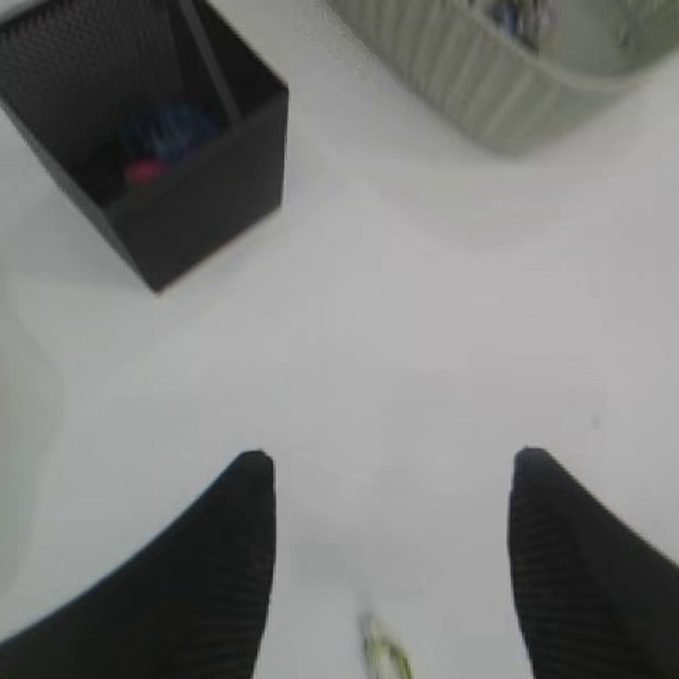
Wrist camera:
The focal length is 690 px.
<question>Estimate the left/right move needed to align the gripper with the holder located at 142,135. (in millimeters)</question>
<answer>100 left</answer>
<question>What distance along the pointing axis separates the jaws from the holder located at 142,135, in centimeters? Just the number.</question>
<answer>18.7</answer>
